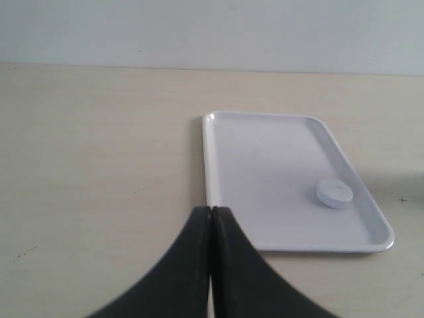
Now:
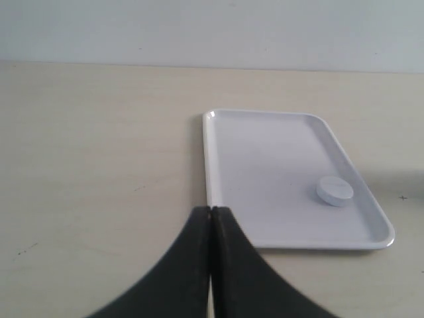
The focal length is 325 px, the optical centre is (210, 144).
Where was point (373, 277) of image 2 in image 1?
[373, 279]
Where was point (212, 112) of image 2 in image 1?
[211, 114]
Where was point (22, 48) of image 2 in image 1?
[21, 50]
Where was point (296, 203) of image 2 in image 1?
[296, 206]
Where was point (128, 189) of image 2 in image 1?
[128, 191]
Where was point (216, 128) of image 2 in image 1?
[215, 130]
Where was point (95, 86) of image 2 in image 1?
[95, 88]
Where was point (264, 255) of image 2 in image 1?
[264, 256]
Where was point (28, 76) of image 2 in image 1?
[28, 78]
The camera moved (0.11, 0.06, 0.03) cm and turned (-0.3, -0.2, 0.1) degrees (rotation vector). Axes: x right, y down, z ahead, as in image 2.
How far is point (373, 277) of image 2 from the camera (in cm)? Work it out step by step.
Match in image 1: (373, 279)
Lens distortion: small
With the camera's turn undone = (373, 279) rotated by (0.3, 0.2, -0.1) degrees = (374, 277)
Parallax in x = 374 − 373 = 1 px, too small to triangulate
Depth by eye ≈ 29.8 cm
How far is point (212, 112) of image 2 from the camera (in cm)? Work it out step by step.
Match in image 1: (211, 114)
Lens distortion: small
With the camera's turn undone = (211, 114) rotated by (0.3, 0.2, -0.1) degrees = (212, 112)
Parallax in x = 212 − 212 = 0 px, too small to triangulate
Depth by eye ≈ 49.6 cm
